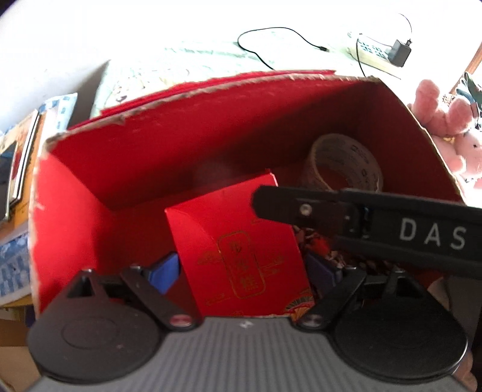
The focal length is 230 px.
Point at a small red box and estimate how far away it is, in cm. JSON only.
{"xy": [241, 241], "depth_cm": 14.0}
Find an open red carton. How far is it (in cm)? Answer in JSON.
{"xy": [211, 127], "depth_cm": 16.4}
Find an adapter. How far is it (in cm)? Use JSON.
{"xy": [399, 53], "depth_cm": 34.9}
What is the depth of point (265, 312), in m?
0.131
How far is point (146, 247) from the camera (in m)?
0.207
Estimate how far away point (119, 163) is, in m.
0.159
